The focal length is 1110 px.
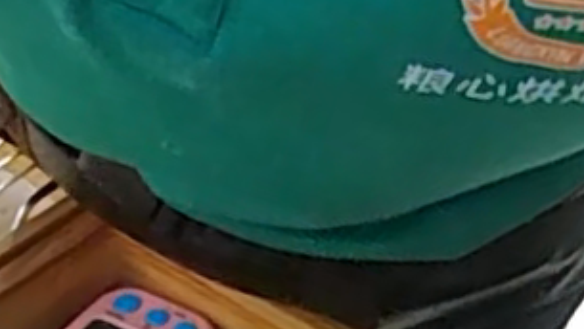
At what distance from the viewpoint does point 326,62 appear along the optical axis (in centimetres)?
24.8

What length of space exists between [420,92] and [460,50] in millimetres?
21

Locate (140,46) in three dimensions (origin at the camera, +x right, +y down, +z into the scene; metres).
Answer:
(-0.036, -0.028, 0.263)

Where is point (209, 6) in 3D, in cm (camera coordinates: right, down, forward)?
(-1.8, -3.5, 24.9)

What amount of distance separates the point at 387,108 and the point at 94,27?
72mm

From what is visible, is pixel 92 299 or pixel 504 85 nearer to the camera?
pixel 504 85

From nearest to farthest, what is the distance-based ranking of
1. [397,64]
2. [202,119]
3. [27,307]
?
[397,64] → [202,119] → [27,307]

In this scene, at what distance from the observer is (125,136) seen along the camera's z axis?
12.58 inches

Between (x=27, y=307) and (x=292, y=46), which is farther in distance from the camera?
(x=27, y=307)

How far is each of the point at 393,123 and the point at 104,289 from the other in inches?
10.63

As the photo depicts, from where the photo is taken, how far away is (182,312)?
0.506 m

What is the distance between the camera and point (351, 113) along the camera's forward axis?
0.267 meters

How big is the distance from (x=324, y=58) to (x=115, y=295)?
0.287 meters

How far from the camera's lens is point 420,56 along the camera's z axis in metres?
0.238

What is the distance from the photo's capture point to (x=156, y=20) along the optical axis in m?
0.256

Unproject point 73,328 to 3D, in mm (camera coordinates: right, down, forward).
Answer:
(-98, 74, 494)

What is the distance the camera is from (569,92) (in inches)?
10.07

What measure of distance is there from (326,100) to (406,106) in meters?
0.019

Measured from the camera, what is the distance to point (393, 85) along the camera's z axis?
250 mm

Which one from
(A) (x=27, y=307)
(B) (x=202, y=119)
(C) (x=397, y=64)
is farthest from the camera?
(A) (x=27, y=307)

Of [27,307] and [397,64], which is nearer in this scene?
[397,64]

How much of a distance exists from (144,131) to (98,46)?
4.5cm

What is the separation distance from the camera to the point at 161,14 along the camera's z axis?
10.01 inches
